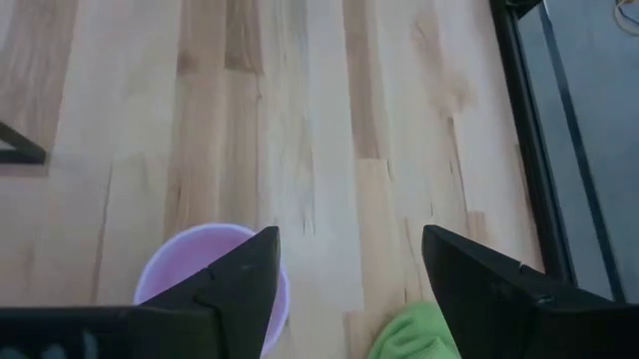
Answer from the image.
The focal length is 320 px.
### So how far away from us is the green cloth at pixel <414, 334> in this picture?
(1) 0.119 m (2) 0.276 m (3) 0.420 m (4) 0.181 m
2

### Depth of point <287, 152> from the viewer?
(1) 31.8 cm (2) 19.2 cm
1

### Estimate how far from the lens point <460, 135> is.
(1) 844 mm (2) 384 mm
2

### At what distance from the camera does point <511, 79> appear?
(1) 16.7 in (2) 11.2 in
1

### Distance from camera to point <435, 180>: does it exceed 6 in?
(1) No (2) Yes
2

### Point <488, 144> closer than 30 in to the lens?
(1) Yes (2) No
1

